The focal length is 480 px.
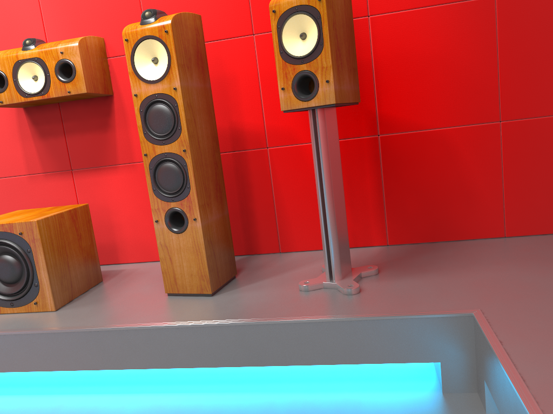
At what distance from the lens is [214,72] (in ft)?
7.11

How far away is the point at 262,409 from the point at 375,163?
1147 millimetres

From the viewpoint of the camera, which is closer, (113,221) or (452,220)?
(452,220)

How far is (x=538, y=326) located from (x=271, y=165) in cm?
129

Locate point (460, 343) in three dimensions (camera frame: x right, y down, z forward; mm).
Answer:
(537, 398, 1398)

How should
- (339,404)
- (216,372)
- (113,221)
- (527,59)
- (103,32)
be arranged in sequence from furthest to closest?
(113,221), (103,32), (527,59), (216,372), (339,404)

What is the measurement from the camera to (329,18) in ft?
4.94

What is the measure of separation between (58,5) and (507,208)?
223 centimetres

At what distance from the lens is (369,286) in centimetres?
169

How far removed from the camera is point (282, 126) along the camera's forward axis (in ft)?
7.09

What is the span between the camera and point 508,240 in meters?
2.04

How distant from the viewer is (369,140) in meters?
2.11

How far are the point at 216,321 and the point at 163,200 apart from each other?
19.9 inches

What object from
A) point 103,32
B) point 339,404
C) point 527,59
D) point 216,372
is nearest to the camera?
point 339,404

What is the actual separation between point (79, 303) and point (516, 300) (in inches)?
61.8

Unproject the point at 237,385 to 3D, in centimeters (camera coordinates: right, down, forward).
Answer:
(-13, 61, 162)

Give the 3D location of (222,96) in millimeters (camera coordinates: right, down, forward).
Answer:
(-247, -503, 2183)

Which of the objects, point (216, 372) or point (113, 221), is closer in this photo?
point (216, 372)

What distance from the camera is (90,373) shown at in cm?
184

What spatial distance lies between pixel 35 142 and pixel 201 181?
45.2 inches

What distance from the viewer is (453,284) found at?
161cm

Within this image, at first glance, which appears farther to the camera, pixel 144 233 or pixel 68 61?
pixel 144 233

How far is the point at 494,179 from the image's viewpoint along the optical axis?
205cm
